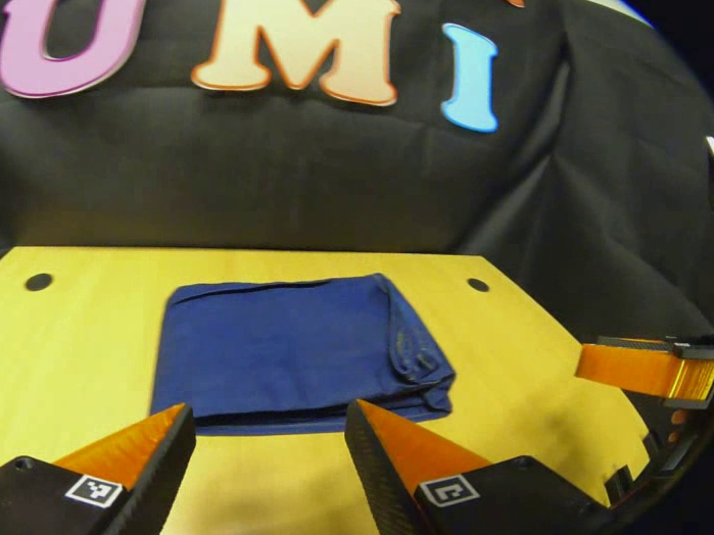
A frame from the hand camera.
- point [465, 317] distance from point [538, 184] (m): 0.54
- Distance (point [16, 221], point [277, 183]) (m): 0.52
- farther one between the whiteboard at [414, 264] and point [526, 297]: Can't see any whiteboard
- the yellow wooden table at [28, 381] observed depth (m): 0.18
